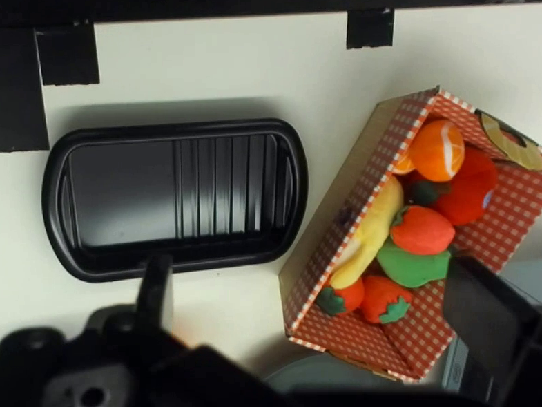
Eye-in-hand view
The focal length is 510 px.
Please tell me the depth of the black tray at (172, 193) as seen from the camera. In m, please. 0.504 m
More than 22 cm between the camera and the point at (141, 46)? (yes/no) yes
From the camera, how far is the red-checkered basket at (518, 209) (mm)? 542 mm
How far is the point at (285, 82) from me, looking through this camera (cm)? 50.4 cm
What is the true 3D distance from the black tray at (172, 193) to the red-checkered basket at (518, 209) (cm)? 34.7 cm
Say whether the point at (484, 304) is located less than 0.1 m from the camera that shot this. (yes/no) no
